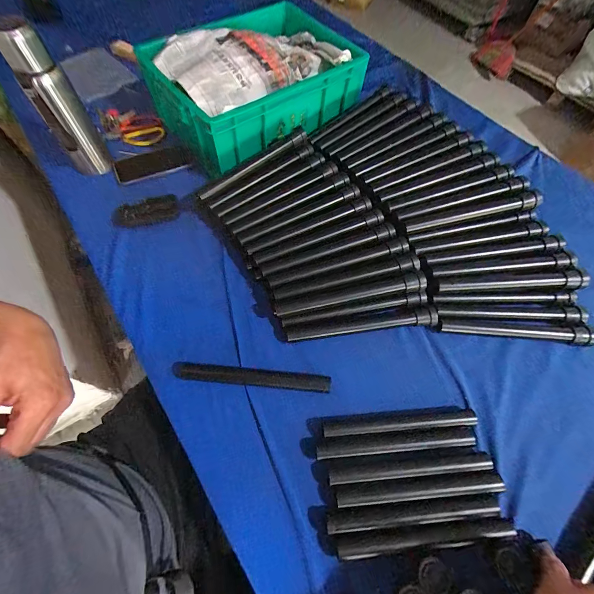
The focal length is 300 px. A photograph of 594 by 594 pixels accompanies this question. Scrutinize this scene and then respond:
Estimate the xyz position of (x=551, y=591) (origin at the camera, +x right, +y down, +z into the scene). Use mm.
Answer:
(241, 279, 287)

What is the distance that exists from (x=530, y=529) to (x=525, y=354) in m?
0.239

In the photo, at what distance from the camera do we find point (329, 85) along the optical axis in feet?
2.042

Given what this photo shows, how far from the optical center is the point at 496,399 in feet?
1.509

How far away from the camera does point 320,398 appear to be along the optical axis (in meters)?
0.442

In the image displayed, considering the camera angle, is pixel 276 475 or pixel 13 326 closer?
pixel 13 326

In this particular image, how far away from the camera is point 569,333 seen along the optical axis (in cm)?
48.8

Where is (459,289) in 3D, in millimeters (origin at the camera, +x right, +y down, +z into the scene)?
(277, -13, 517)

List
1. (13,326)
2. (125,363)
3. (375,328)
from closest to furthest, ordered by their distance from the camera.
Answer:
(13,326) → (375,328) → (125,363)

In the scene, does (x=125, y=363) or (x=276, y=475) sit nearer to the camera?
(x=276, y=475)

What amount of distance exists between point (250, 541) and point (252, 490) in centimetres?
5.3

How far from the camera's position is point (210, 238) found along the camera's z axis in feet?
1.829

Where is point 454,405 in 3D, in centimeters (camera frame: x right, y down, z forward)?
(23.5, 16.3, 45.3)

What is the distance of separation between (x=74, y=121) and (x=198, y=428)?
1.770ft

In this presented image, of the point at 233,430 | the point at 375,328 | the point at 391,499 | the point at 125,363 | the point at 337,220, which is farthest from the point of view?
the point at 125,363

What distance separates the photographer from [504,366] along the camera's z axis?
0.482 meters

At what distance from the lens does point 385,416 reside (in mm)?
437

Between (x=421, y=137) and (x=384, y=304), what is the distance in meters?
0.378

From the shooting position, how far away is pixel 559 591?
284 millimetres

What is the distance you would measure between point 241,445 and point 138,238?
451 millimetres

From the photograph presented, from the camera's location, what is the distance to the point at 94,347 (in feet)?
3.646

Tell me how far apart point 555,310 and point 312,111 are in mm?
598
